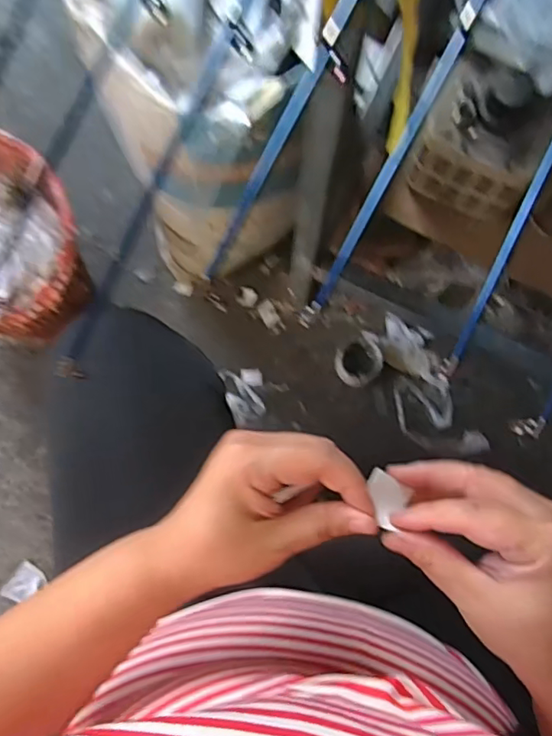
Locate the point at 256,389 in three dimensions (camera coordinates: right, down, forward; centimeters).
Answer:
(-3.6, 5.5, 104.2)

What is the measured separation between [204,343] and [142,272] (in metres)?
0.169

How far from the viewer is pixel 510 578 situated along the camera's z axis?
237 millimetres

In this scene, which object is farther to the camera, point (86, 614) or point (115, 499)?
point (115, 499)

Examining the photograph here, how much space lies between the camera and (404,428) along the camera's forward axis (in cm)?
102.7

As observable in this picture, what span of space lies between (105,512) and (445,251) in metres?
0.817

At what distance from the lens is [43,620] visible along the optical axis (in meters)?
0.260

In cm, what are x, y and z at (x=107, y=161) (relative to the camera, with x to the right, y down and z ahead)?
(-32.2, -37.2, 116.3)

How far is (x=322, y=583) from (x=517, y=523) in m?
0.295

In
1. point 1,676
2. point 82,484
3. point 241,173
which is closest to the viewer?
point 1,676

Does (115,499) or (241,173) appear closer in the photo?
(115,499)

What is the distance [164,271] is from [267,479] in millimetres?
892

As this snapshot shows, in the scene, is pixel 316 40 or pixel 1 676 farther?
pixel 316 40

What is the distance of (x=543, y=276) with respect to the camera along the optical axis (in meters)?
1.024

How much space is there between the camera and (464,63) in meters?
0.909

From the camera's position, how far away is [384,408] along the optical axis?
1.040 metres

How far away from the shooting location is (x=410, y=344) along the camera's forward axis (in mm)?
1064

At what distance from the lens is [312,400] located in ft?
3.465

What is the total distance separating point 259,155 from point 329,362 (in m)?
0.402

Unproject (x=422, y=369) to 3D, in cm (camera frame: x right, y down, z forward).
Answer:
(28.1, 1.7, 105.4)

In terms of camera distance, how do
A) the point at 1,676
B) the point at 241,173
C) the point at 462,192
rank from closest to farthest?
the point at 1,676 < the point at 241,173 < the point at 462,192

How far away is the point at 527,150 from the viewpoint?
0.902m
